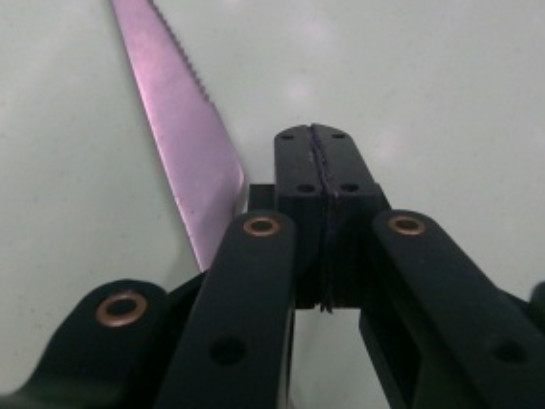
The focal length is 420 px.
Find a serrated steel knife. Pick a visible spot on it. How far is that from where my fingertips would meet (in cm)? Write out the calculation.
Where the fingertips would meet: at (298, 160), depth ≈ 10.8 cm
Serrated steel knife: at (196, 150), depth ≈ 12.2 cm
Ahead = object depth - fingertip depth = 12.2 - 10.8 = 1.4 cm
Right of the fingertips ≈ -2.9 cm
Down from the fingertips ≈ -0.4 cm
Total distance = √(ahead² + right² + down²) = √(1.4² + (-2.9)² + (-0.4)²) = 3.2 cm
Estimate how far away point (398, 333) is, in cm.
6.9
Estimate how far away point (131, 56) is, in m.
0.135
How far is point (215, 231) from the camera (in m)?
0.111
